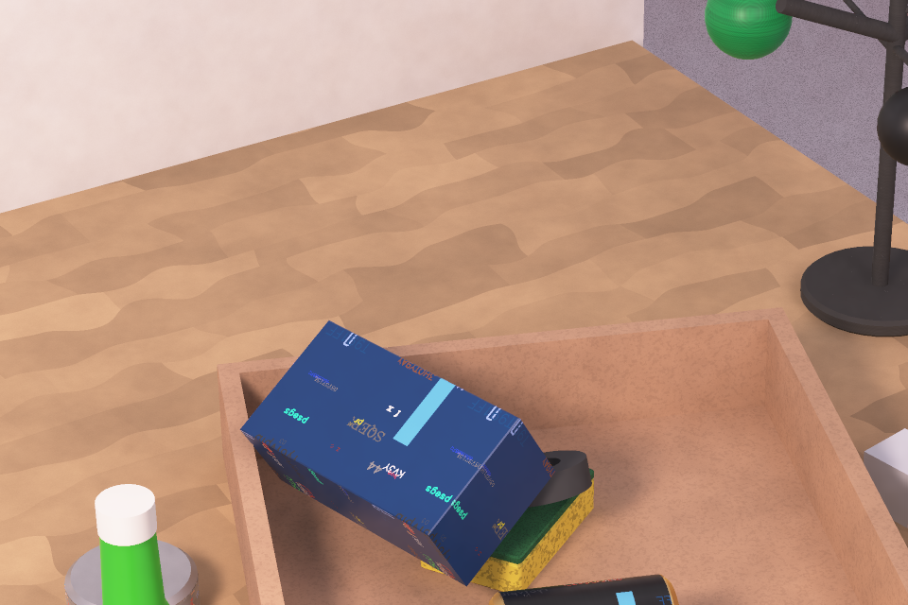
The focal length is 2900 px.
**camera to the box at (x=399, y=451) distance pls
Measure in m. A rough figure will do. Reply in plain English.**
The box at (x=399, y=451) is at a depth of 1.8 meters.

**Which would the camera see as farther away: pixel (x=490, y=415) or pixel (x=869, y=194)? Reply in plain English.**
Comparing pixel (x=869, y=194) and pixel (x=490, y=415), the more distant object is pixel (x=869, y=194).

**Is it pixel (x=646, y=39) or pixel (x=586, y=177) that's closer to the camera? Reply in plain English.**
Between pixel (x=646, y=39) and pixel (x=586, y=177), the one closer to the camera is pixel (x=586, y=177).

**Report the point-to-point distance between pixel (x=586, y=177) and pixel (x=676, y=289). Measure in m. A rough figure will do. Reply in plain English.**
The vector from pixel (x=586, y=177) to pixel (x=676, y=289) has a length of 0.2 meters.

